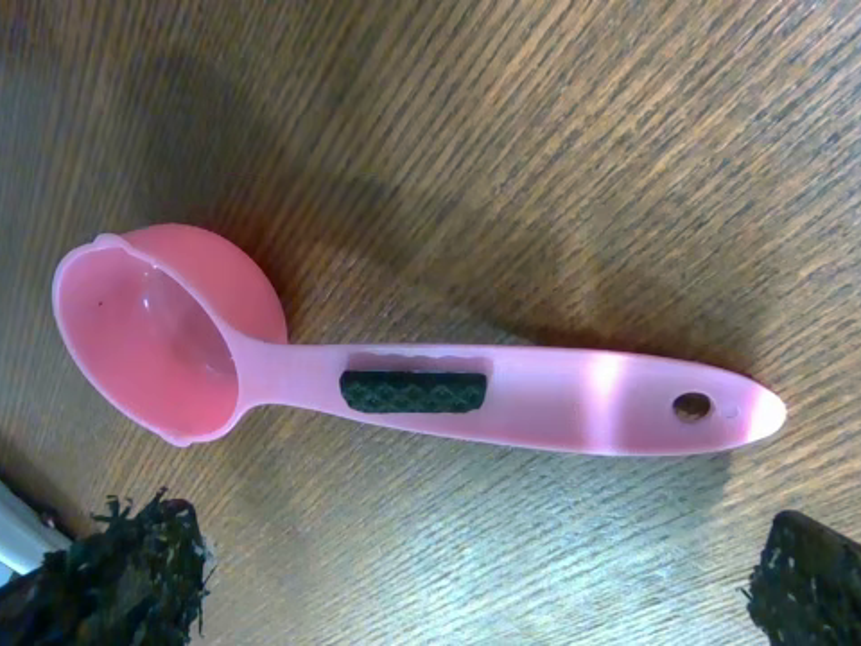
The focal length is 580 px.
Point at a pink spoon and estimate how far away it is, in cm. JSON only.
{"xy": [167, 307], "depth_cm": 13.3}
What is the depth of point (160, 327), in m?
0.135
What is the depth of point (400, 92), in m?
0.099
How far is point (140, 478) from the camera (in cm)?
19.1
